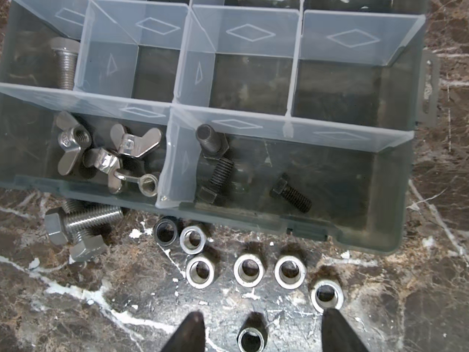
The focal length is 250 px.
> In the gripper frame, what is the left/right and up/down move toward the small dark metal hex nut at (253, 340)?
left 0.7 cm, down 10.4 cm
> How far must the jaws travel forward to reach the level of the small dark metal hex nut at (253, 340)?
6.1 cm
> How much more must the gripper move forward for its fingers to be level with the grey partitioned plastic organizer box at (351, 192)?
11.0 cm
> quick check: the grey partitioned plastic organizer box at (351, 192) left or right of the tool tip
right
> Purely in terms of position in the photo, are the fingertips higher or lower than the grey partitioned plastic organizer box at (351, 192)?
lower
